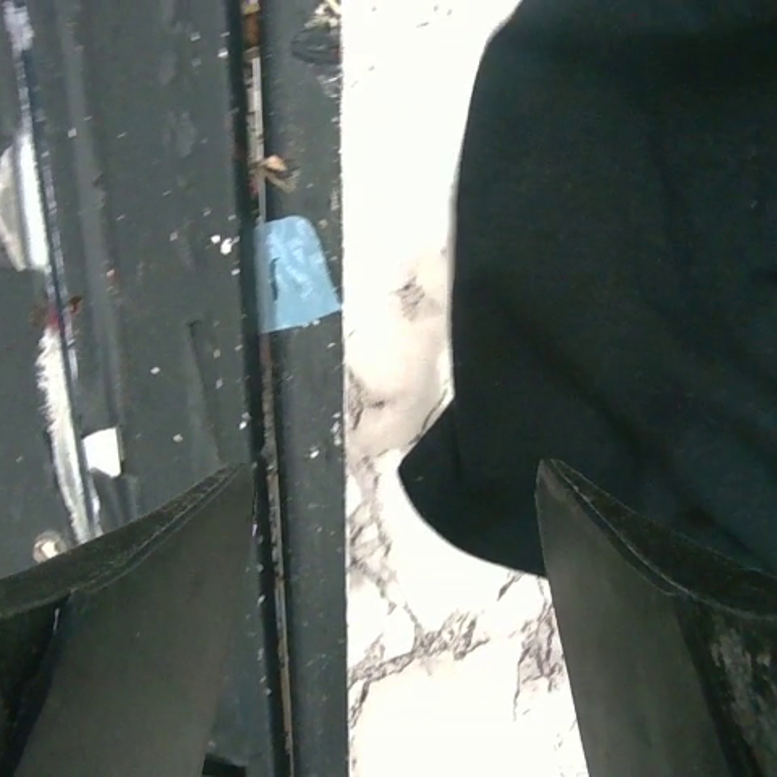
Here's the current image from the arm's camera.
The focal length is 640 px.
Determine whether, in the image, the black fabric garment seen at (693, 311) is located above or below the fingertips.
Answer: Above
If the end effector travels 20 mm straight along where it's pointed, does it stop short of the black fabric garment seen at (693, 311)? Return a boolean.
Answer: True
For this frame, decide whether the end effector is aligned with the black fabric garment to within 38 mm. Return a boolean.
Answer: False
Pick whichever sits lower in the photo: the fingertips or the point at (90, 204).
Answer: The fingertips
